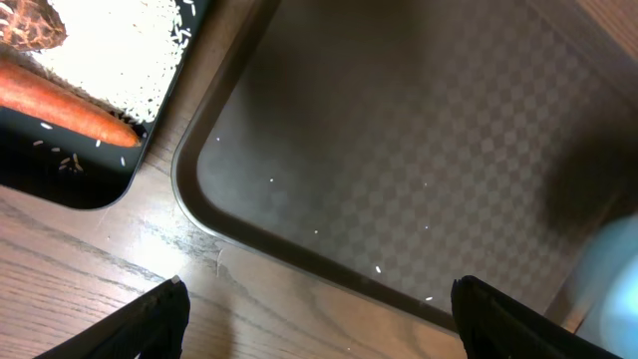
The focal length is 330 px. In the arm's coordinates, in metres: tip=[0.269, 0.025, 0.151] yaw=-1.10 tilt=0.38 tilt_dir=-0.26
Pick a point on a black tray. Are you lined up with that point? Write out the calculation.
Black tray: at (90, 189)
Where the gripper would land: (266, 187)
Error right in the picture ~ -0.115 m
Error up in the picture ~ 0.005 m
Picture right, in the arm's axes = (cos(yaw), sin(yaw)) = (cos(-1.10), sin(-1.10)) = (0.454, -0.891)
Picture up, in the arm's axes = (-sin(yaw), cos(yaw)) = (0.891, 0.454)
Move = error right * picture right + error up * picture up = -0.115 * (0.454, -0.891) + 0.005 * (0.891, 0.454) = (-0.048, 0.105) m
Target = tip + move = (0.269, 0.025) + (-0.048, 0.105) = (0.221, 0.130) m
Distance to move = sqrt((-0.048)**2 + 0.105**2) = 0.115 m
Lined up (within 0.02 m)? 0.115 >= 0.02, so no
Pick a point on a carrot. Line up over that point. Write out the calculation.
Carrot: at (32, 96)
Where the gripper would land: (266, 187)
Error right in the picture ~ -0.133 m
Error up in the picture ~ 0.063 m
Picture right, in the arm's axes = (cos(yaw), sin(yaw)) = (cos(-1.10), sin(-1.10)) = (0.454, -0.891)
Picture up, in the arm's axes = (-sin(yaw), cos(yaw)) = (0.891, 0.454)
Move = error right * picture right + error up * picture up = -0.133 * (0.454, -0.891) + 0.063 * (0.891, 0.454) = (-0.004, 0.147) m
Target = tip + move = (0.269, 0.025) + (-0.004, 0.147) = (0.265, 0.172) m
Distance to move = sqrt((-0.004)**2 + 0.147**2) = 0.147 m
Lined up before moving (within 0.02 m)? 0.147 >= 0.02, so no
